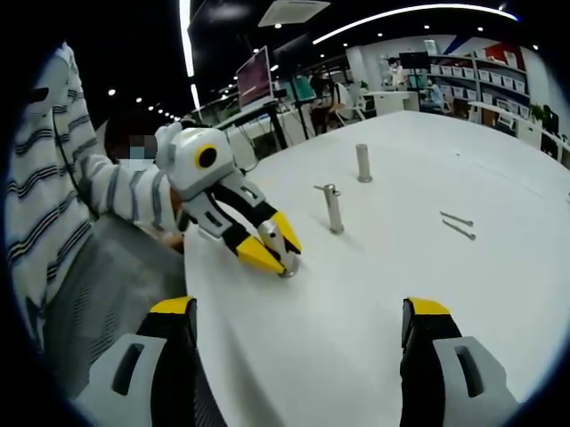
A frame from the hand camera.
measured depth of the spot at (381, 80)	3815mm
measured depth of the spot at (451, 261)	143mm
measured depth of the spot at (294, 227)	266mm
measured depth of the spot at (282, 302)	175mm
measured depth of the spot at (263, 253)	172mm
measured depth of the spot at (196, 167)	165mm
